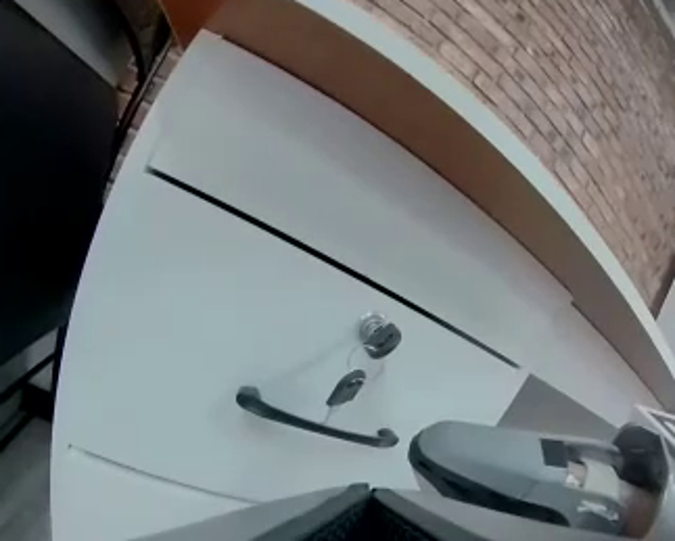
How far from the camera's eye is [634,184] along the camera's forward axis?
1.010 meters

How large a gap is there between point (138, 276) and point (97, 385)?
0.241 feet

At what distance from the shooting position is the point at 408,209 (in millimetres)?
197

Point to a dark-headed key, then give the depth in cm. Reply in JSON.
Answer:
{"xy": [350, 391], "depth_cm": 17.9}

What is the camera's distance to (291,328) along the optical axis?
0.187 meters

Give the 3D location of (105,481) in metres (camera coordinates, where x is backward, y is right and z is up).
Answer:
(-0.164, -0.168, -0.137)

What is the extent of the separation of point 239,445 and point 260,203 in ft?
0.503

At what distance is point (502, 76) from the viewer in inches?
31.52

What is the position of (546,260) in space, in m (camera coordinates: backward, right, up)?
(-0.216, 0.160, 0.014)

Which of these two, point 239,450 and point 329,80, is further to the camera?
point 239,450

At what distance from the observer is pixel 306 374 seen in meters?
0.191

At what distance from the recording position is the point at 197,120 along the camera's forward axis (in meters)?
0.164

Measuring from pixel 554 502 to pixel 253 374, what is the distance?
0.175 metres

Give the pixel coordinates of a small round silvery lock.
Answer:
(377, 333)

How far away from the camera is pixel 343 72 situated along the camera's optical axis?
148 mm

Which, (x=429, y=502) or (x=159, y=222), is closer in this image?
(x=429, y=502)

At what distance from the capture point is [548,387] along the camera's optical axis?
28.8 centimetres

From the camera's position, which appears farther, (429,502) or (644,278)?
(644,278)

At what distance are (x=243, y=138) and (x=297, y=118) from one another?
3.2cm

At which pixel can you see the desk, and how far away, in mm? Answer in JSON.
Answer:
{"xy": [251, 120], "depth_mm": 171}
